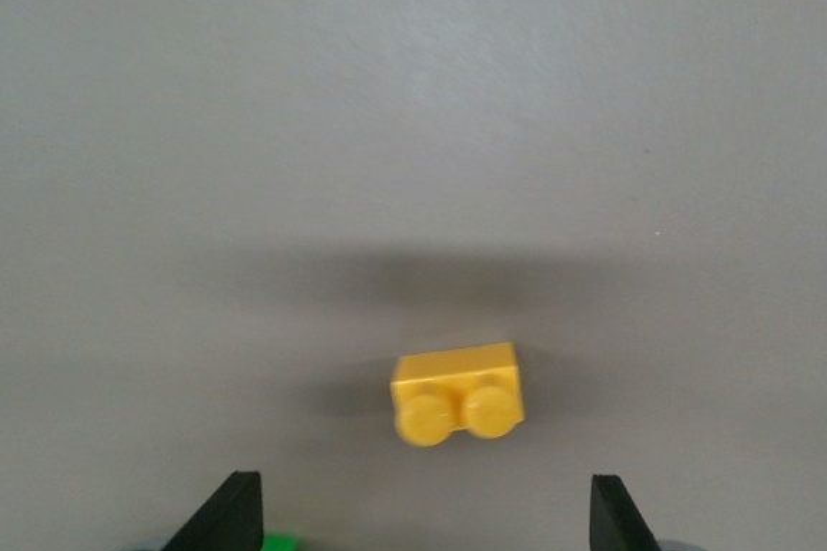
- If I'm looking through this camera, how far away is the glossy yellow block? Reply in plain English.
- The distance between the lens and the glossy yellow block is 10.7 inches.
